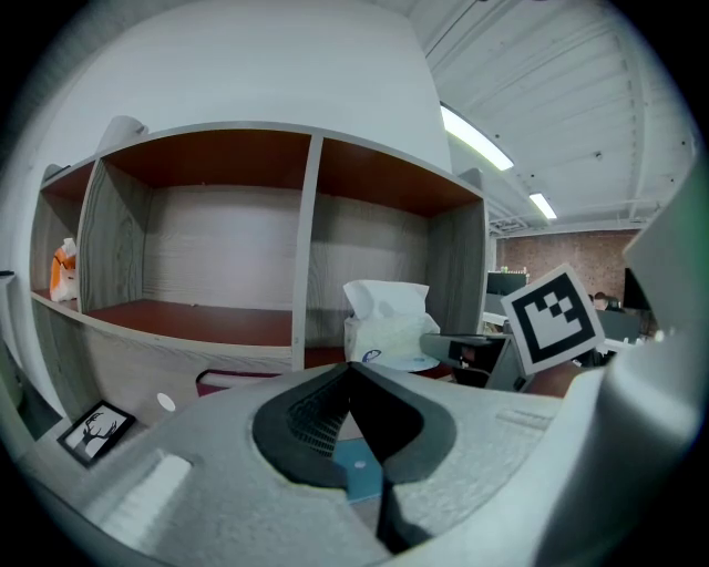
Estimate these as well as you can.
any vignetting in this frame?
Yes, the corners are black, as you'd expect from a fisheye lens.
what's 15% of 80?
15% of 80 is 12.
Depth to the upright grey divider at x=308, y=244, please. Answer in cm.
13.6 cm
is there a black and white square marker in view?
Yes, on the right side.
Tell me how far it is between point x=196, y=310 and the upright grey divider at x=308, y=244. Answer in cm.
20.9 cm
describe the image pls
A wide-angle view over a dark gripper facing a grey wood-grain shelf unit with reddish-brown shelf surfaces, a pack of tissues in one compartment, and an office area off to the right.
